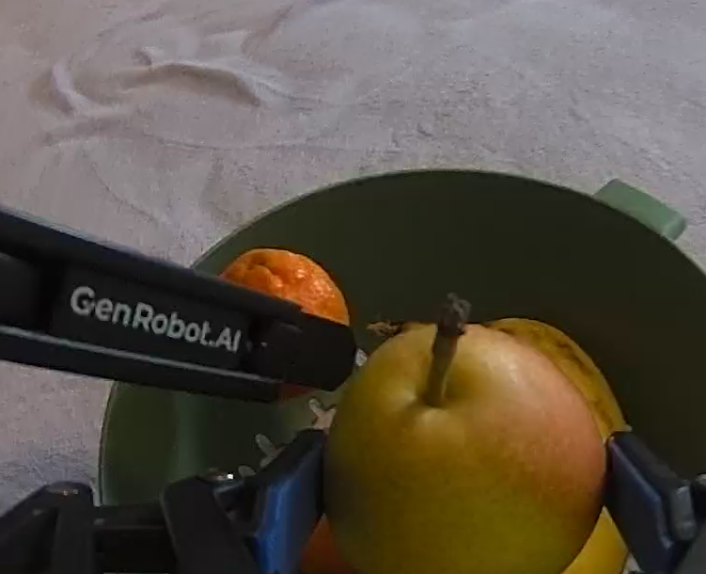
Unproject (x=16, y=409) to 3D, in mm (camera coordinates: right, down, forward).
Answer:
(-162, 57, 306)

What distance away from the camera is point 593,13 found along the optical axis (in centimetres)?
47.7

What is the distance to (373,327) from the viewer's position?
0.272 meters

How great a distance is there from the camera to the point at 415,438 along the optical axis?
0.365ft

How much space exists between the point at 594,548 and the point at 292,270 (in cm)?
11.8

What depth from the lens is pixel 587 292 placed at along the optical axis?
0.241 metres

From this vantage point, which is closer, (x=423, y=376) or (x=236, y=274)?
(x=423, y=376)

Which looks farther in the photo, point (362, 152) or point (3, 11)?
point (3, 11)

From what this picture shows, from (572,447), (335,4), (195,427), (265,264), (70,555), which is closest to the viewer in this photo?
(70,555)

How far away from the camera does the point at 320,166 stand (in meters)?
0.386

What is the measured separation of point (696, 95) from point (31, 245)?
415 millimetres

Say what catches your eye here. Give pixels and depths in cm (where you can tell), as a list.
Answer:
- lemon (588,571)
- yellow-red pear (466,472): 10.8 cm

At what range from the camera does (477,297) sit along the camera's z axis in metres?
0.266

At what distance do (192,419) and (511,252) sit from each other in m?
0.129

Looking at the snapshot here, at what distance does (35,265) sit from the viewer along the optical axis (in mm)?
88

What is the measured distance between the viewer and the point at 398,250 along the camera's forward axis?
0.262 meters

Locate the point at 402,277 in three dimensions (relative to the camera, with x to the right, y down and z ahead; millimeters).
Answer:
(19, -4, 266)

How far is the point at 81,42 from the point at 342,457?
0.556m
